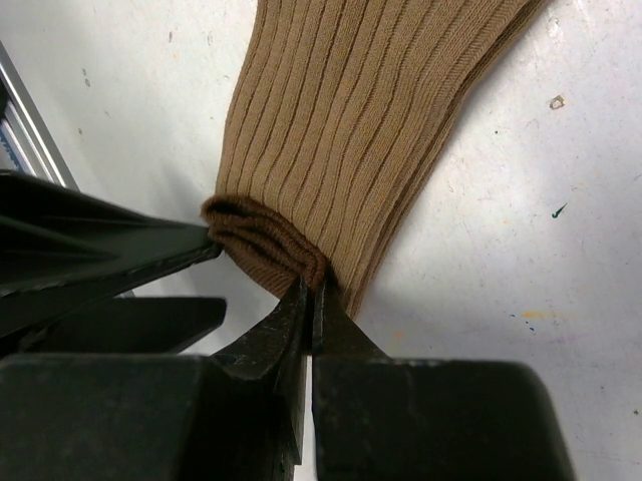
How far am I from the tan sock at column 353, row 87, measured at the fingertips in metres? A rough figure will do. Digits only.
0.07

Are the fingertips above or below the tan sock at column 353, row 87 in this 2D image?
below

